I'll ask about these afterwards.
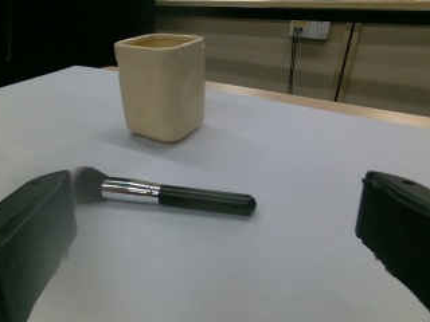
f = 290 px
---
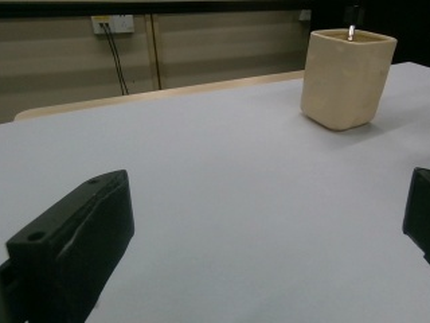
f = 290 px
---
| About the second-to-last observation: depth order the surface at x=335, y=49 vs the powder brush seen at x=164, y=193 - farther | the surface at x=335, y=49 |
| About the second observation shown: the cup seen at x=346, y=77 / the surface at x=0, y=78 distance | 1388 millimeters |
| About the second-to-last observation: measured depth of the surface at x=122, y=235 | 221 millimeters |
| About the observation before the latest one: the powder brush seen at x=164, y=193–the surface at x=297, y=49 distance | 1378 millimeters |
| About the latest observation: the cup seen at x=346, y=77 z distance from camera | 313 millimeters |
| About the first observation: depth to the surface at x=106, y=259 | 201 millimeters |
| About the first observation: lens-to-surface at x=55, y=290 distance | 179 millimeters |
